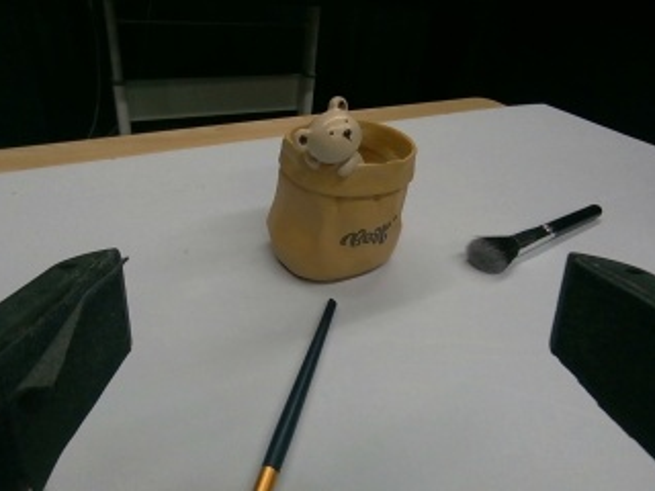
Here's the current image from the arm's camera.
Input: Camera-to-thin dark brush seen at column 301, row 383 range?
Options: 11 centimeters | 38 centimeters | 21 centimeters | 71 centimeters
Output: 21 centimeters
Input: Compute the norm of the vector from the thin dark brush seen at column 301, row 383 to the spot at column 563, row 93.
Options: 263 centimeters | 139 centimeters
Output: 139 centimeters
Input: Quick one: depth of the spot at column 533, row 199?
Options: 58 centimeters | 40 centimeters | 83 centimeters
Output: 40 centimeters
